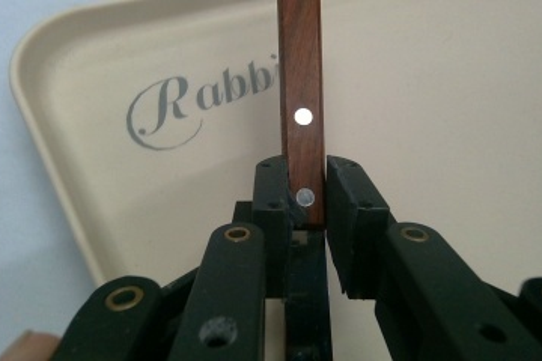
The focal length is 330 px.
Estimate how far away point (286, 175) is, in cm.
9.3
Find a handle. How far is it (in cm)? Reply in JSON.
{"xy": [301, 91], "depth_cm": 10.0}
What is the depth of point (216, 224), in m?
0.122
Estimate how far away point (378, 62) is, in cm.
17.8
